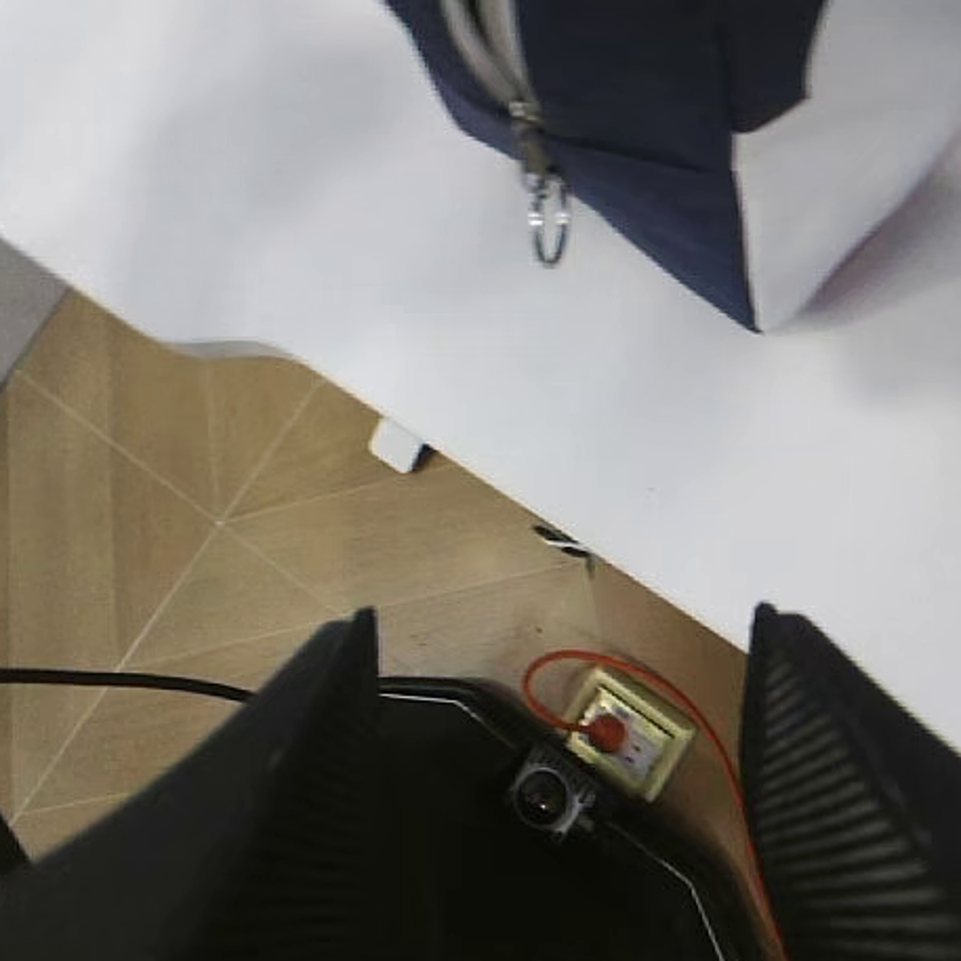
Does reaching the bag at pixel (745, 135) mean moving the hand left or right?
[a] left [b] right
b
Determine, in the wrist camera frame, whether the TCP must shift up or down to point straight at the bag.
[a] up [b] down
a
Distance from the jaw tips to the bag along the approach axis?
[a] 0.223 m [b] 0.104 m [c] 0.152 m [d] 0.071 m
c
